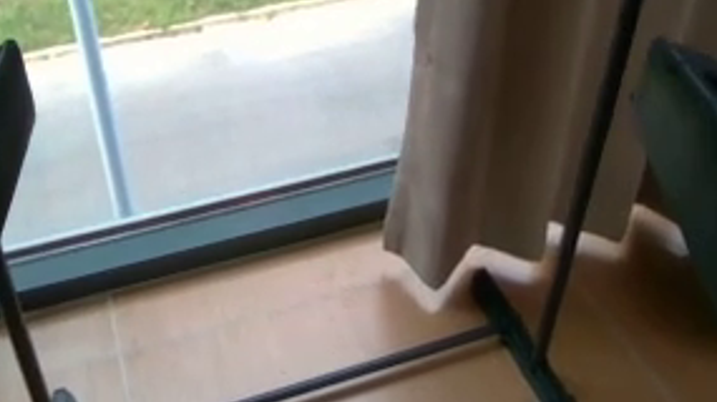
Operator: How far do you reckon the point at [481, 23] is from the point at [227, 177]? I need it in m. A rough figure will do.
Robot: I get 0.56 m.
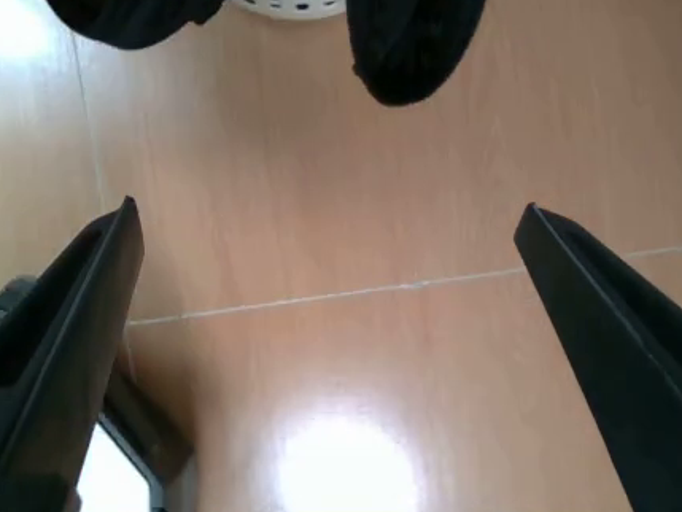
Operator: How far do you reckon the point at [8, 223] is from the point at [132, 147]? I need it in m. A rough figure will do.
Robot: I get 0.19 m.
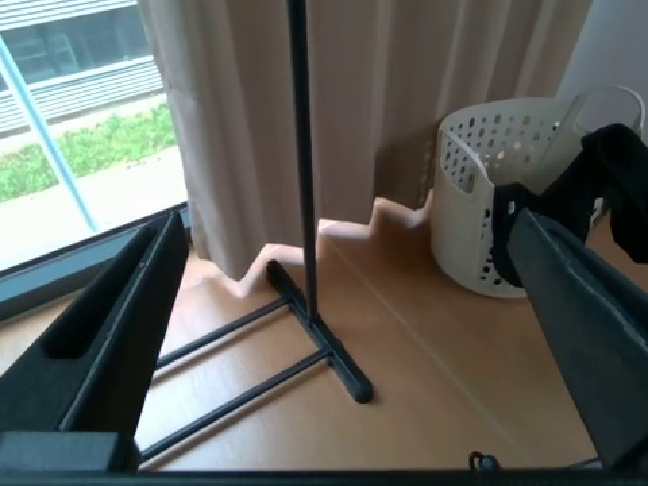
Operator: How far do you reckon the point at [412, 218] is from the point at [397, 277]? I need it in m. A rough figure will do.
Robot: I get 0.22 m.
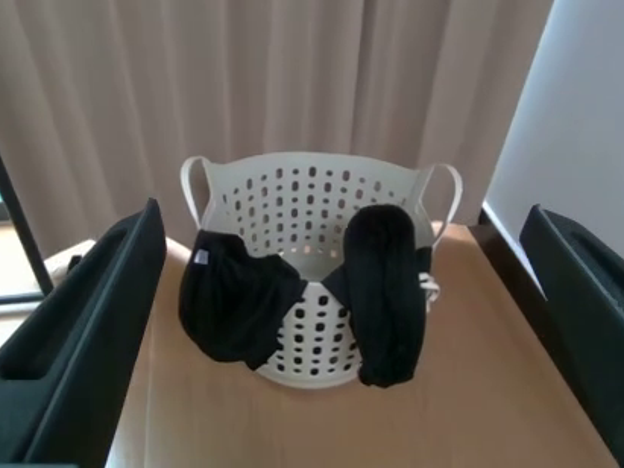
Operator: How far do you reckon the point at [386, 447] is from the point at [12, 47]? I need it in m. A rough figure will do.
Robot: I get 0.91 m.
